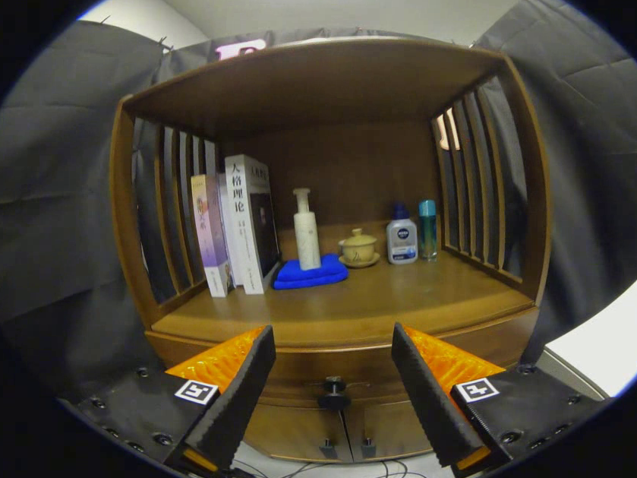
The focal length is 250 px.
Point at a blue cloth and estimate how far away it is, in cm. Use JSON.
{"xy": [291, 279], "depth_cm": 41.8}
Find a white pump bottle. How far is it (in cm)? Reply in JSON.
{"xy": [305, 223], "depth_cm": 47.1}
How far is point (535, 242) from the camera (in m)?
0.236
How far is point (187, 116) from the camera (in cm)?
33.0
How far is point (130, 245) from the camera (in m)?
0.250
